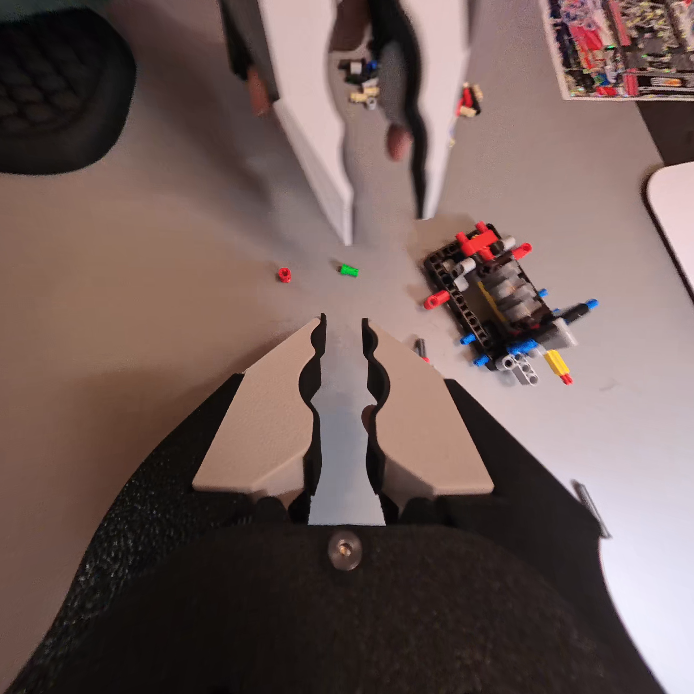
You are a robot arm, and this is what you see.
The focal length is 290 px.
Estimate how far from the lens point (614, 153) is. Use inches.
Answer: 9.3 inches, roughly.
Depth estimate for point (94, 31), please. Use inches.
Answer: Depth: 7.7 inches.
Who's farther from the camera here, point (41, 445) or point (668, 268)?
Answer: Point (668, 268) sits farther back.
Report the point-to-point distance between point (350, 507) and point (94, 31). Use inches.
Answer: Around 13.7 inches, point to point.
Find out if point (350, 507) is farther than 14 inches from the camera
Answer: Nope.
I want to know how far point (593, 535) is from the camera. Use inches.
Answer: Somewhere near 6.9 inches.
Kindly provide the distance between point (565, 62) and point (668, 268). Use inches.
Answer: roughly 7.7 inches
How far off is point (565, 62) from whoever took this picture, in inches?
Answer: Approximately 9.8 inches.
